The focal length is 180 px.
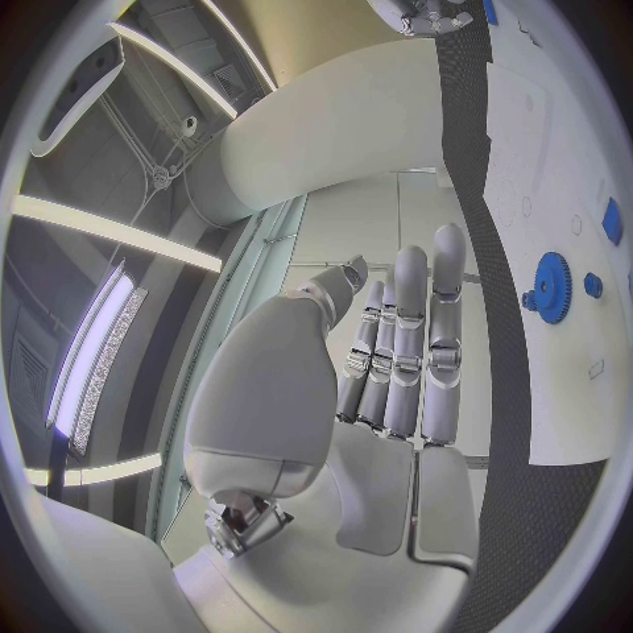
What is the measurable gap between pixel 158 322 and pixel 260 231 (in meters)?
1.40

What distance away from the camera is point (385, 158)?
1.02 metres

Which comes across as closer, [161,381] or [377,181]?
[161,381]

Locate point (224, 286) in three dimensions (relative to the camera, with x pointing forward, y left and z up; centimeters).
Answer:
(163.5, 95.1, 25.0)

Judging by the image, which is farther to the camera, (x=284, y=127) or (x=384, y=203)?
(x=384, y=203)

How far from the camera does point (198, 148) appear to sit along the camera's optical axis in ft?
4.37

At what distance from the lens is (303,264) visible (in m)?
1.40

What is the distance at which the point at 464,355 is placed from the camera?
806 mm

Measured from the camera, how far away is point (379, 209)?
1367mm

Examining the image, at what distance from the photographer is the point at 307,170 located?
1.22 metres

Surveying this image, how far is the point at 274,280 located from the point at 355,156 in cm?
117.1

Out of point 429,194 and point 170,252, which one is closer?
point 170,252

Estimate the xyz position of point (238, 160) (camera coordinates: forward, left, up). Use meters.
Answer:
(1.176, 0.677, 1.044)

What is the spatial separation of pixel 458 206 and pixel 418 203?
34.9cm

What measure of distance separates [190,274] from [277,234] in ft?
3.66

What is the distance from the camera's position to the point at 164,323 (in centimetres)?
121.3

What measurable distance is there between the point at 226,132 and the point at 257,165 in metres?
0.41

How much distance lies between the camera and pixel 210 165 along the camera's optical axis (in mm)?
1219

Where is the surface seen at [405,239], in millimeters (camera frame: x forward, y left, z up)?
(1175, -622, 460)

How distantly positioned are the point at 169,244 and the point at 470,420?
6.586ft

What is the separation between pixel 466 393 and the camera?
738 mm
